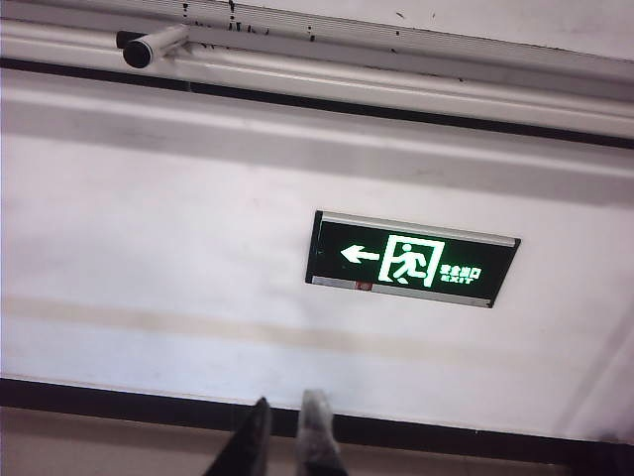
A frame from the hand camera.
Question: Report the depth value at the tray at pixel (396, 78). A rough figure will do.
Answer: 37 cm

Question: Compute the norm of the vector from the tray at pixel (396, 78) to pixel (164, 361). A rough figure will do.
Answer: 71 cm

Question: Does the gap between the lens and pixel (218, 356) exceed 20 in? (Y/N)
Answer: Y

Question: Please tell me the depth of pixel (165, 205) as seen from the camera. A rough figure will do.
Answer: 63 cm

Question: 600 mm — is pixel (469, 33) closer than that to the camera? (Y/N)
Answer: Y

